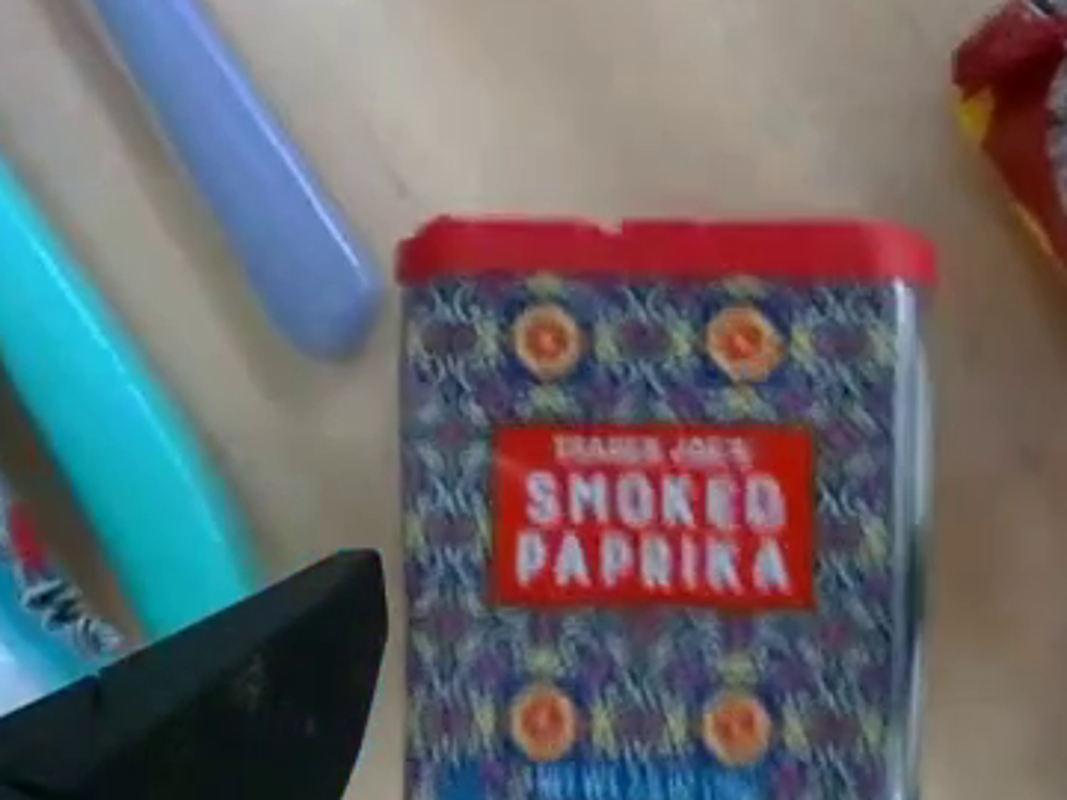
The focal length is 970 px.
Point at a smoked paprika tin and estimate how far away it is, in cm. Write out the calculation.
Pixel: (665, 597)
Edges: (407, 561), (920, 566)
Size in the image = √((920 - 407)² + (566 - 561)²) = 513 px
Real size ≈ 6.0 cm
Depth = focal length · real size / size in the image = 970 · 6.0 / 513 = 11.3 cm
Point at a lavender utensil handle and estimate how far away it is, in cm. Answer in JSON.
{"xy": [211, 117], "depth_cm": 15.4}
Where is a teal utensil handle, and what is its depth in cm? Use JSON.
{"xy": [22, 327], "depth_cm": 14.8}
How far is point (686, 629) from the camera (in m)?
0.113
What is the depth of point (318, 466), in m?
0.159
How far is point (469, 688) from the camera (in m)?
0.113
